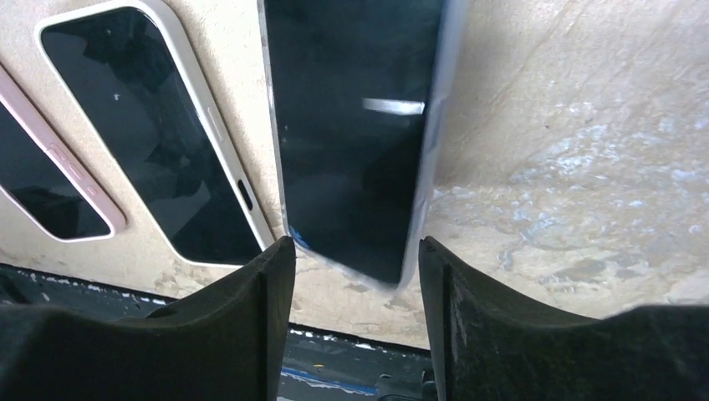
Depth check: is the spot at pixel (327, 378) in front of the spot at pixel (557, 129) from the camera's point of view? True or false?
false
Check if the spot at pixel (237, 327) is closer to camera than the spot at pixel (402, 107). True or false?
true
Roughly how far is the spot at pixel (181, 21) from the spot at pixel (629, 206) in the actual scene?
21 cm
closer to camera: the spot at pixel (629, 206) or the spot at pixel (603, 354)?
the spot at pixel (603, 354)
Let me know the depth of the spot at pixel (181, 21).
15 cm
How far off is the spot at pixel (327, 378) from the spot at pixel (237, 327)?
26 cm
